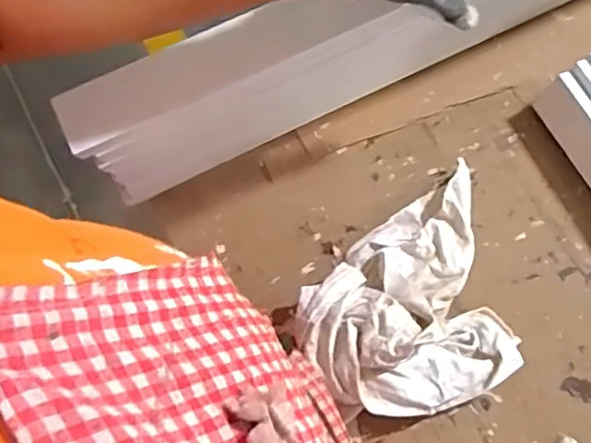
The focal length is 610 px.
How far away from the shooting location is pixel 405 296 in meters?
0.521

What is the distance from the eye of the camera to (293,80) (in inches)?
20.46

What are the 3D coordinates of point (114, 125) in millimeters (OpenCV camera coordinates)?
(-131, -74, 502)

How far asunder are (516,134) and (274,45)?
26.6cm

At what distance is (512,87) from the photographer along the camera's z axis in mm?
606

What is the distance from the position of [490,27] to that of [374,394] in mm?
370

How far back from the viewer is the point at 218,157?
61.1cm

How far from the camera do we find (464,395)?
52.3 centimetres

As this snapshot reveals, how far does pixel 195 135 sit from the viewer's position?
54.3 centimetres

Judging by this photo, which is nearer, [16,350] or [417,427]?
[16,350]

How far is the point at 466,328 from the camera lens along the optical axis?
53.5 centimetres

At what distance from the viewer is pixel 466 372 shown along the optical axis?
1.696 feet

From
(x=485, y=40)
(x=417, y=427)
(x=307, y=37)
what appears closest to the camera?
(x=307, y=37)

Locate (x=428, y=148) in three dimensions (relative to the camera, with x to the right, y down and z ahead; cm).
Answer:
(13.8, -7.5, 60.9)

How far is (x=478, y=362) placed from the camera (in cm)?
52.0

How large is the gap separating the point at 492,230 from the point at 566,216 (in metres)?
0.075

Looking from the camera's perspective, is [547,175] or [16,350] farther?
[547,175]

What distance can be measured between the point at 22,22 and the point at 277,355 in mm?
257

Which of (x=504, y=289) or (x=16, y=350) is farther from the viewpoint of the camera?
(x=504, y=289)

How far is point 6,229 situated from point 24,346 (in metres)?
0.057

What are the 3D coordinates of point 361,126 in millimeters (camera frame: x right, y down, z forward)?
(71, -98, 623)

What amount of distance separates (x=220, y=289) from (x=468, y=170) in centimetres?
36.0

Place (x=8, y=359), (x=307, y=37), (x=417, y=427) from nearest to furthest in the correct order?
1. (x=8, y=359)
2. (x=307, y=37)
3. (x=417, y=427)
